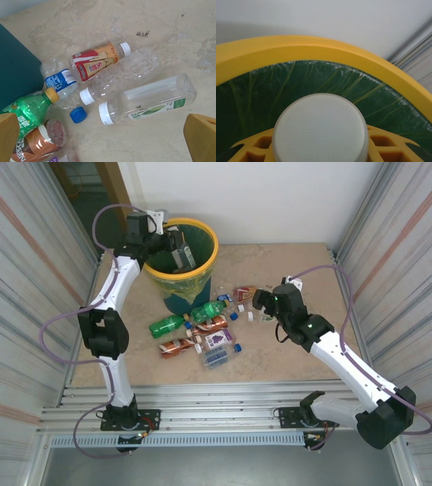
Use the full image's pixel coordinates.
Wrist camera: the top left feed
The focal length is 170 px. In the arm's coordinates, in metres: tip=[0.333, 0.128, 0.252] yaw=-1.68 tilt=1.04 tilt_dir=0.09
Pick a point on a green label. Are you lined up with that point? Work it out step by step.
Green label: at (155, 110)
Spot straight below the gripper: (146, 148)
Error right in the image ~ 0.026 m
Error up in the image ~ 0.056 m
Image right, in the arm's axes = (cos(yaw), sin(yaw)) = (cos(-1.68), sin(-1.68)) = (-0.109, -0.994)
Image up, in the arm's axes = (-sin(yaw), cos(yaw)) = (0.994, -0.109)
Move = error right * image right + error up * image up = 0.026 * (-0.109, -0.994) + 0.056 * (0.994, -0.109) = (0.053, -0.032) m
Target = tip + move = (0.333, 0.128) + (0.053, -0.032) = (0.386, 0.096) m
Length of the move = sqrt(0.053**2 + (-0.032)**2) = 0.062 m
Lined up (within 0.02 m)? 0.062 >= 0.02, so no
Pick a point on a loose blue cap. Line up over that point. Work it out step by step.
Loose blue cap: at (77, 114)
Spot straight below the gripper: (146, 148)
Error right in the image ~ -0.119 m
Error up in the image ~ 0.058 m
Image right, in the arm's axes = (cos(yaw), sin(yaw)) = (cos(-1.68), sin(-1.68)) = (-0.109, -0.994)
Image up, in the arm's axes = (-sin(yaw), cos(yaw)) = (0.994, -0.109)
Move = error right * image right + error up * image up = -0.119 * (-0.109, -0.994) + 0.058 * (0.994, -0.109) = (0.071, 0.112) m
Target = tip + move = (0.333, 0.128) + (0.071, 0.112) = (0.404, 0.240) m
Length of the move = sqrt(0.071**2 + 0.112**2) = 0.133 m
Lined up already (within 0.02 m)? 0.133 >= 0.02, so no
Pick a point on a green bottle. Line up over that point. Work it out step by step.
Green bottle: at (29, 111)
Spot straight below the gripper: (146, 148)
Error right in the image ~ -0.182 m
Error up in the image ~ 0.054 m
Image right, in the arm's axes = (cos(yaw), sin(yaw)) = (cos(-1.68), sin(-1.68)) = (-0.109, -0.994)
Image up, in the arm's axes = (-sin(yaw), cos(yaw)) = (0.994, -0.109)
Move = error right * image right + error up * image up = -0.182 * (-0.109, -0.994) + 0.054 * (0.994, -0.109) = (0.074, 0.175) m
Target = tip + move = (0.333, 0.128) + (0.074, 0.175) = (0.407, 0.303) m
Length of the move = sqrt(0.074**2 + 0.175**2) = 0.190 m
Lined up already (within 0.02 m)? 0.190 >= 0.02, so no
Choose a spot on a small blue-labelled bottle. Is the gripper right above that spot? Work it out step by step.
Small blue-labelled bottle: at (61, 79)
Spot straight below the gripper: (146, 148)
Error right in the image ~ -0.156 m
Error up in the image ~ 0.132 m
Image right, in the arm's axes = (cos(yaw), sin(yaw)) = (cos(-1.68), sin(-1.68)) = (-0.109, -0.994)
Image up, in the arm's axes = (-sin(yaw), cos(yaw)) = (0.994, -0.109)
Move = error right * image right + error up * image up = -0.156 * (-0.109, -0.994) + 0.132 * (0.994, -0.109) = (0.148, 0.141) m
Target = tip + move = (0.333, 0.128) + (0.148, 0.141) = (0.481, 0.269) m
Length of the move = sqrt(0.148**2 + 0.141**2) = 0.204 m
Lined up (within 0.02 m)? 0.204 >= 0.02, so no
